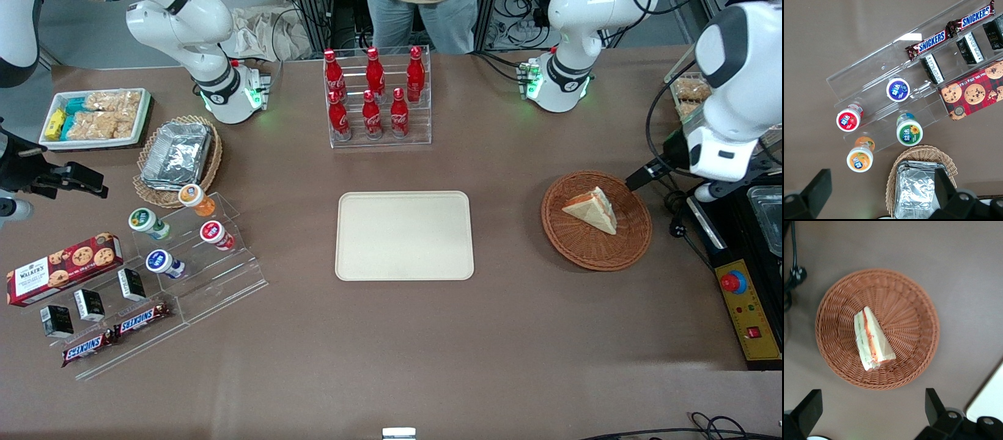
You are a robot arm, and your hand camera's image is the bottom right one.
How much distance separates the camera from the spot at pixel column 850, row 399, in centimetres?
52 cm
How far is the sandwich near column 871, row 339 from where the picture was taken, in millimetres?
388 mm
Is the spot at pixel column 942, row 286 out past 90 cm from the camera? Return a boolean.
false
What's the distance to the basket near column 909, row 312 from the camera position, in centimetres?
45 cm
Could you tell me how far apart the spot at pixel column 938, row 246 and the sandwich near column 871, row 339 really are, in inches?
11 in
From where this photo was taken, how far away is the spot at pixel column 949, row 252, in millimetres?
427 mm
